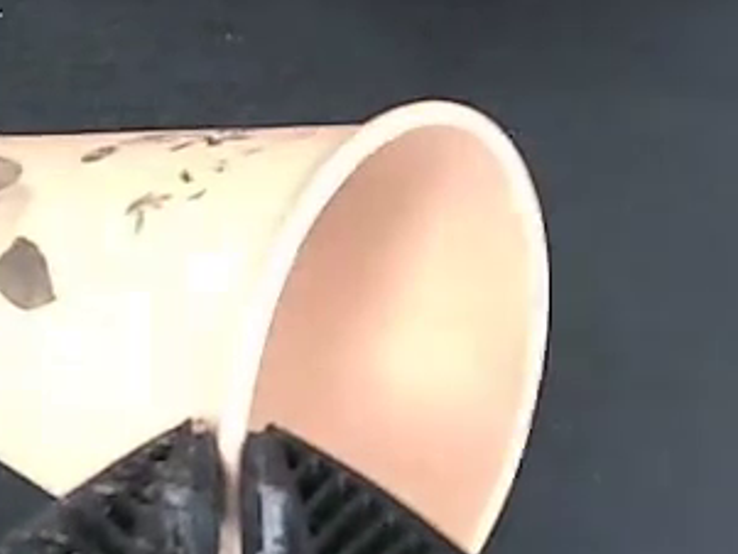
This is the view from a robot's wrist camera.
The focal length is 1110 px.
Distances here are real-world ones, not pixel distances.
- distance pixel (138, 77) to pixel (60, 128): 0.020 m
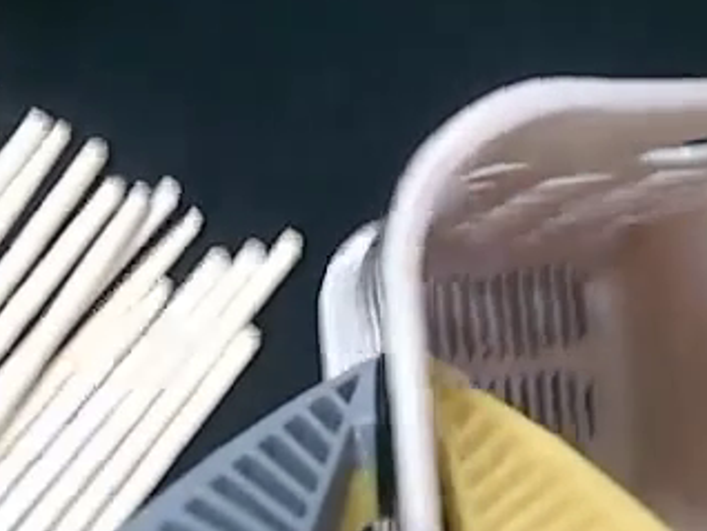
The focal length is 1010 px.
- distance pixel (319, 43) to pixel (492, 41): 0.043 m
